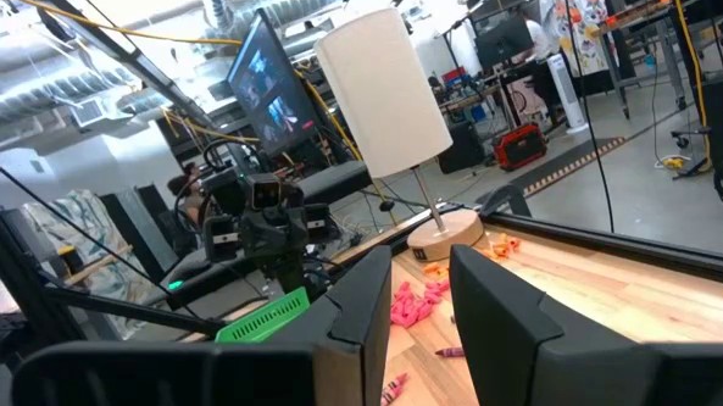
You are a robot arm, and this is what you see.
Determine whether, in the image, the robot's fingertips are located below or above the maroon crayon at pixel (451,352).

In the image, the robot's fingertips are above the maroon crayon at pixel (451,352).

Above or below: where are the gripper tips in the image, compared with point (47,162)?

The gripper tips appear below point (47,162) in the image.

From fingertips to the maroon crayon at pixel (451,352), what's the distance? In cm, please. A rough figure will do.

That's about 36 cm.

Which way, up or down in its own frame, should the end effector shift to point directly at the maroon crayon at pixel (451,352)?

The gripper should go down.

